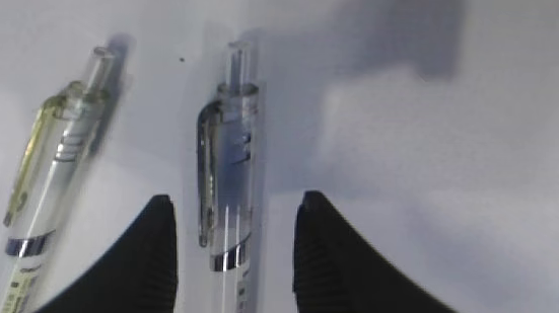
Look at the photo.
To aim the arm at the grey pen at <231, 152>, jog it 0 mm right and 9 mm up.
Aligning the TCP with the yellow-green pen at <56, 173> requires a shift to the left.
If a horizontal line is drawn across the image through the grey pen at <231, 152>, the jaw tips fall below it.
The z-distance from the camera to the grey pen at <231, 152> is 128 mm.
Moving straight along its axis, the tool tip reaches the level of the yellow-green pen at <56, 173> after 13 mm.
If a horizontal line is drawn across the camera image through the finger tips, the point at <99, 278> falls below it.
